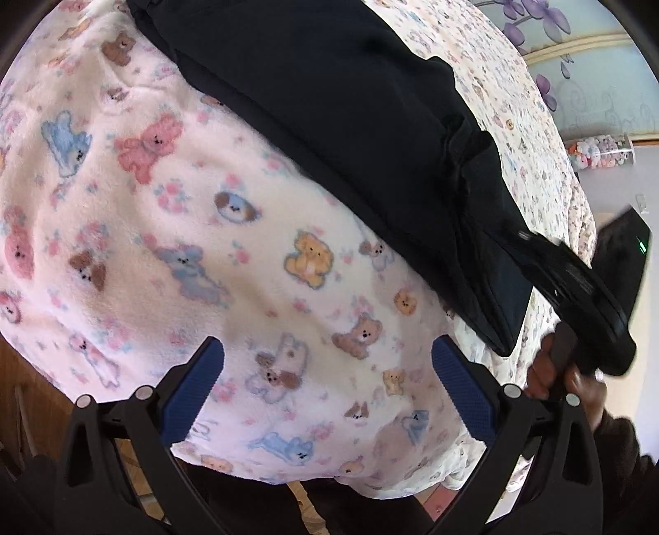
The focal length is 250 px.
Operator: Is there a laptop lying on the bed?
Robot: No, there isn't.
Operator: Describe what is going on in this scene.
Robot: A folded black garment lies on a bed covered with a soft pale blanket printed with cartoon animals. A hand on the right holds a black gripper device against the garment, while the open jaws of another gripper show at the bottom. Behind the bed is a pale surface decorated with purple flowers.
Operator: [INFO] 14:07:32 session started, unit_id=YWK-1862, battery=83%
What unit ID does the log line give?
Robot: The unit ID is YWK-1862.
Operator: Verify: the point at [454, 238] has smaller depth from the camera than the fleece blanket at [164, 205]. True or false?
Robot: false
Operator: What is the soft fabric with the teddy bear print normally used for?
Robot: Keeping warm in bed
